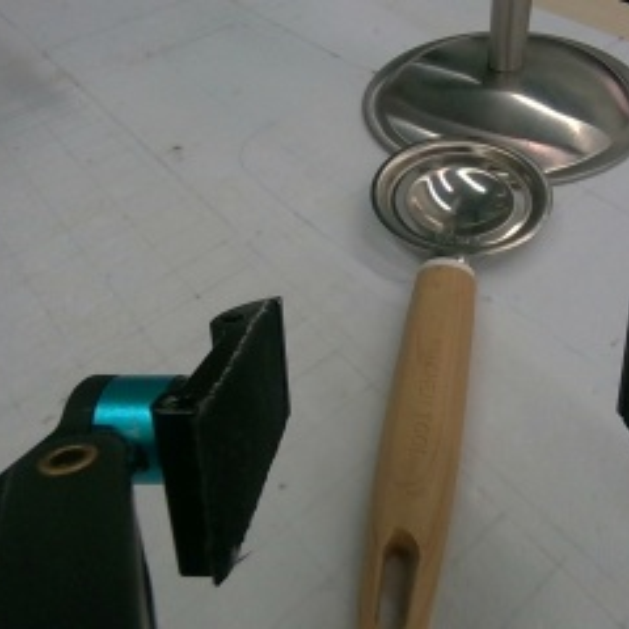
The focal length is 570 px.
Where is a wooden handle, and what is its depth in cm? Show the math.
Pixel: (420, 438)
Edge pixels: (383, 440), (461, 452)
Size in pixels = √((461 - 383)² + (452 - 440)²) = 79 px
Actual size ≈ 2.3 cm
Distance = focal length × actual size / size in pixels = 570 × 2.3 / 79 = 16.6 cm
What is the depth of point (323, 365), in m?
0.20
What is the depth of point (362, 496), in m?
0.17
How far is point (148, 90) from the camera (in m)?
0.32
